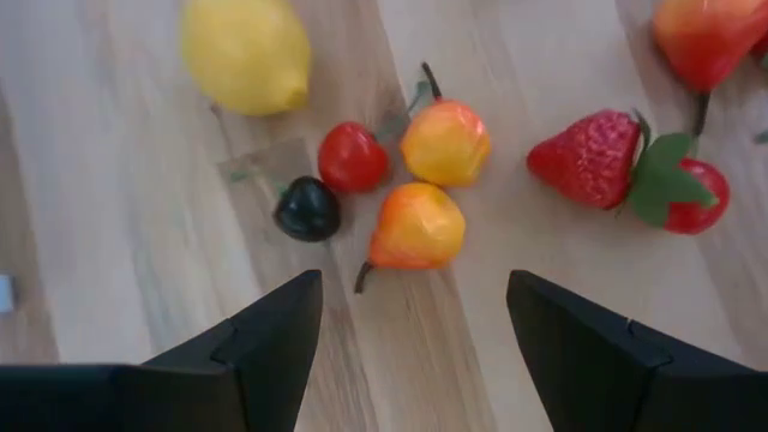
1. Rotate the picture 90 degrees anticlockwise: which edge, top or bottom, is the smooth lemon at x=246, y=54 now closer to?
Bottom
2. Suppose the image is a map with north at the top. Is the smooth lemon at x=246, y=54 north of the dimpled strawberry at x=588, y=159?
Yes
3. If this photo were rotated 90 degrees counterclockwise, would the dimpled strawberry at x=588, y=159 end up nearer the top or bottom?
Top
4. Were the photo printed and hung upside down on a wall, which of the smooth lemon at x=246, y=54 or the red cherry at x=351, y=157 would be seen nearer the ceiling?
The red cherry
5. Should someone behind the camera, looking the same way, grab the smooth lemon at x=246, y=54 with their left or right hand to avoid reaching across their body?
Left
